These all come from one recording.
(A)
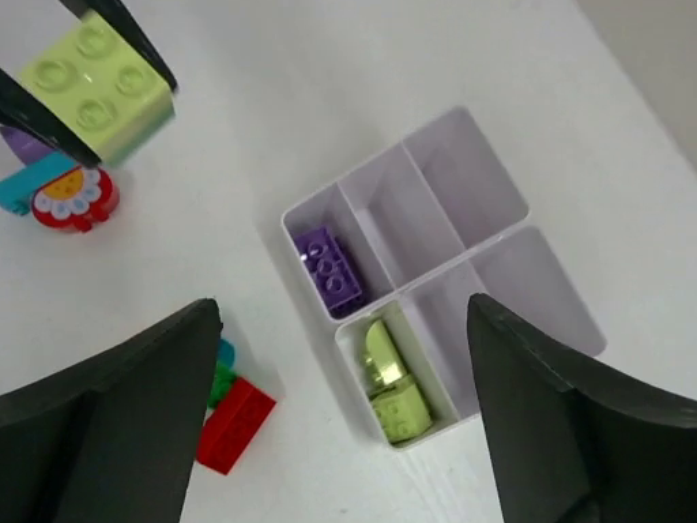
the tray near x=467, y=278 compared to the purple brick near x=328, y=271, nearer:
the tray
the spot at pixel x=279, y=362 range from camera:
44.2 centimetres
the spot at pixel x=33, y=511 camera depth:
6.5 centimetres
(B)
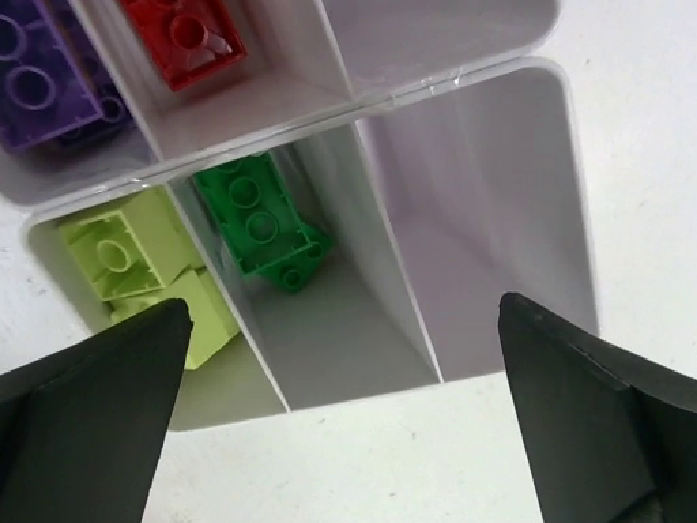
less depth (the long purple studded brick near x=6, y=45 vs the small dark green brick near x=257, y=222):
the long purple studded brick
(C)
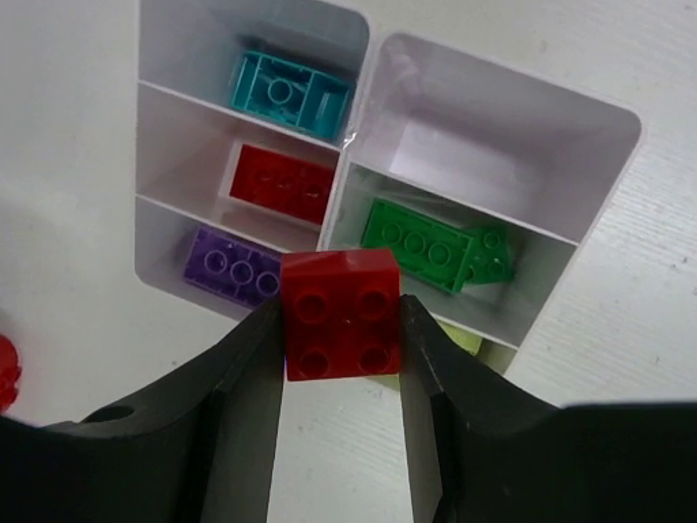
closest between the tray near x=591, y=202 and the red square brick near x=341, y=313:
the red square brick
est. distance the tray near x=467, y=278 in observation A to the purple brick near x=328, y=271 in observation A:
11.3 centimetres
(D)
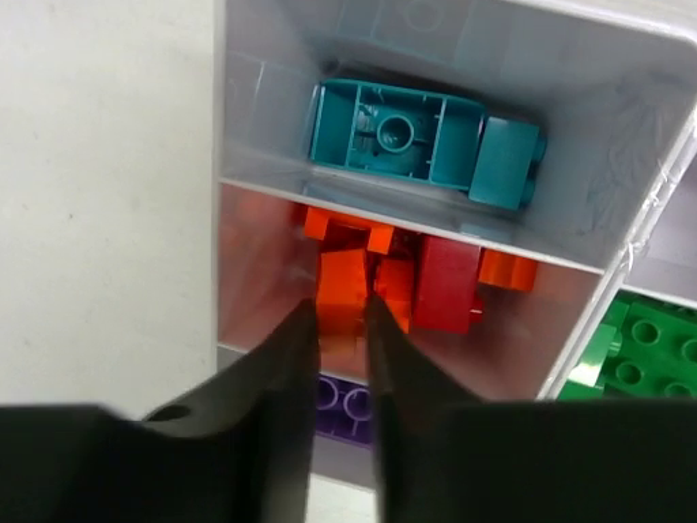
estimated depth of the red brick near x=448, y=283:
18.2 centimetres
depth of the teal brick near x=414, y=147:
19.2 centimetres
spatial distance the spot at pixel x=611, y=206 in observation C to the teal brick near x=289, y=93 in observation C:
19.2 centimetres
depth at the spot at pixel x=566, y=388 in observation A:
8.2 centimetres
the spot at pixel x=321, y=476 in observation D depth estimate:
18.7 centimetres
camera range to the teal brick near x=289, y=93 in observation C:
29.3 centimetres
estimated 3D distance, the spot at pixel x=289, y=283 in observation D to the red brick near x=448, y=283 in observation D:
6.9 centimetres
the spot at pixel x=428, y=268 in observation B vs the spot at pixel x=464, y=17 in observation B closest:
the spot at pixel x=464, y=17 in observation B
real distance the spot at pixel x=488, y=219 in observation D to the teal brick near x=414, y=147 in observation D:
3.7 centimetres
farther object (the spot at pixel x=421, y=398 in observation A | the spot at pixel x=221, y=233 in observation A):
the spot at pixel x=221, y=233 in observation A
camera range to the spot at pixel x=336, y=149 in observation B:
16.0 centimetres
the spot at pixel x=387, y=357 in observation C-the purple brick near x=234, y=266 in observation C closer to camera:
the spot at pixel x=387, y=357 in observation C
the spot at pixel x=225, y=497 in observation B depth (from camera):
31.4 centimetres
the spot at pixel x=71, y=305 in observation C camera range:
36.7 centimetres
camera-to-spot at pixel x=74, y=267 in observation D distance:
25.8 centimetres
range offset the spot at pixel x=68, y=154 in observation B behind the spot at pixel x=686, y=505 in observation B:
11.7 centimetres
